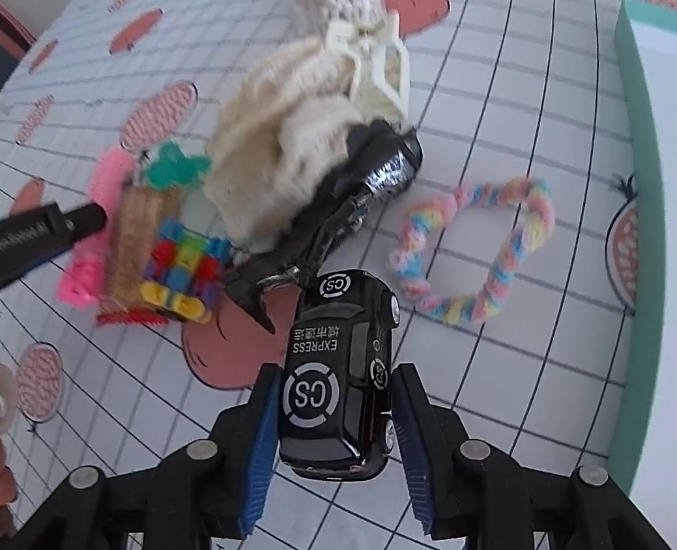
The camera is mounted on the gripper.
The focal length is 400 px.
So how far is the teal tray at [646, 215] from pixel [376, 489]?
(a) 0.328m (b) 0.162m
(b)
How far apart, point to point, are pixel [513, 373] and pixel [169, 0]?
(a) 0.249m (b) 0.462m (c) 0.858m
(b)
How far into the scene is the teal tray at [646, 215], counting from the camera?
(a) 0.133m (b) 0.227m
(a)
